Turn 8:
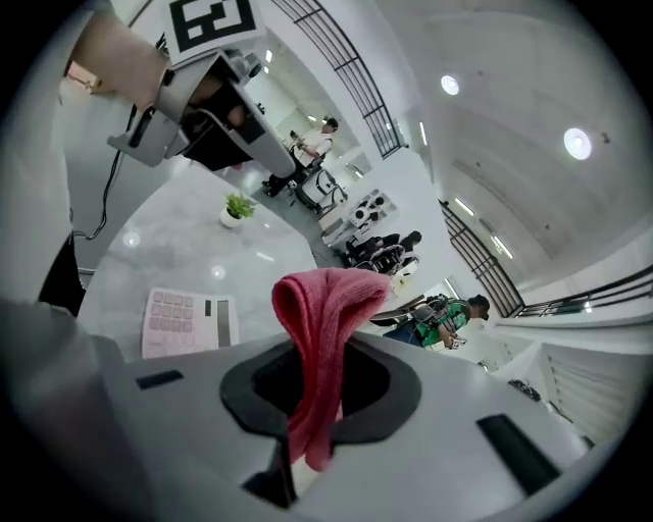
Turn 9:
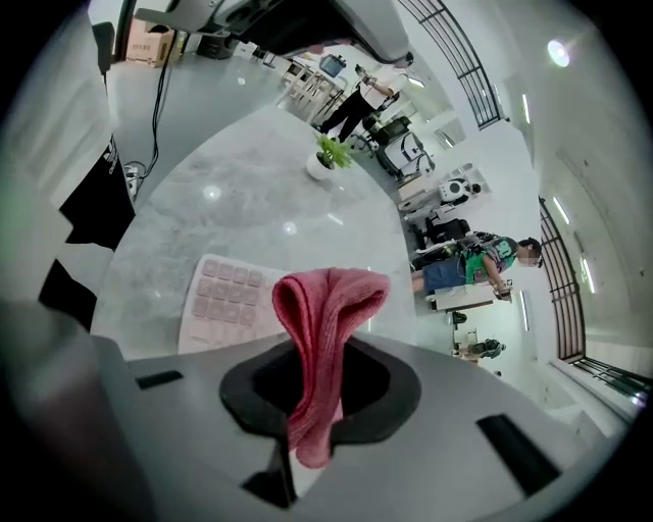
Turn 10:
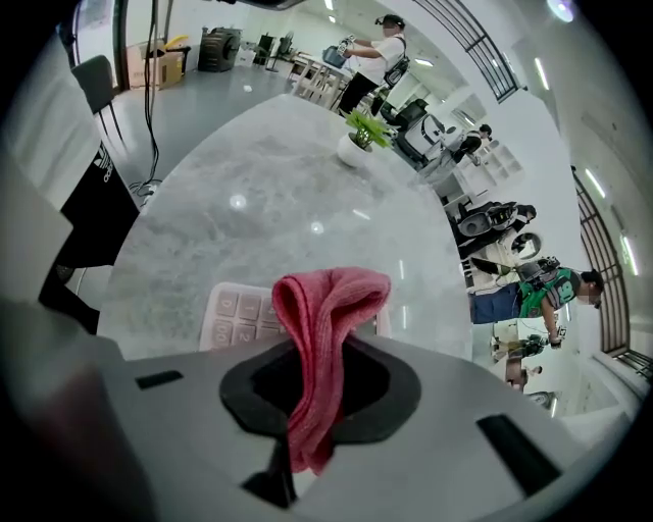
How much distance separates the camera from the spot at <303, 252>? Around 0.16 meters.
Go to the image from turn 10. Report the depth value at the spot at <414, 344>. Depth: 0.20 meters.
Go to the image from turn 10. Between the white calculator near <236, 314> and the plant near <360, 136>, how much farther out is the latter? Just about 0.11 meters.
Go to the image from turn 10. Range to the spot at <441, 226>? It's 0.40 meters away.
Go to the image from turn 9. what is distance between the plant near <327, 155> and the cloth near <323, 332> They're about 0.32 meters apart.
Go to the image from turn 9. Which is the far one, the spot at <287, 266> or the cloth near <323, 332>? The spot at <287, 266> is further away.
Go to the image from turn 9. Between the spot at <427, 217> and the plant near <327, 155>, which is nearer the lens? The plant near <327, 155>, it seems.
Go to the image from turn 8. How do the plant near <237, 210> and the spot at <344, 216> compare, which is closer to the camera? Looks like the plant near <237, 210>.
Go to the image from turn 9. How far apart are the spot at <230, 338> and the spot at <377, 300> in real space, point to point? It comes to 0.15 meters.
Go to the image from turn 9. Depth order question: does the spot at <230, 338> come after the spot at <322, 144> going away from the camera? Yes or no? No
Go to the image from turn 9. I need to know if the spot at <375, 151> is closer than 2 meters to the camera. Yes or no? No
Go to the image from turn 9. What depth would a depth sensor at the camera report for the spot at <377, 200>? It's 0.52 meters away.
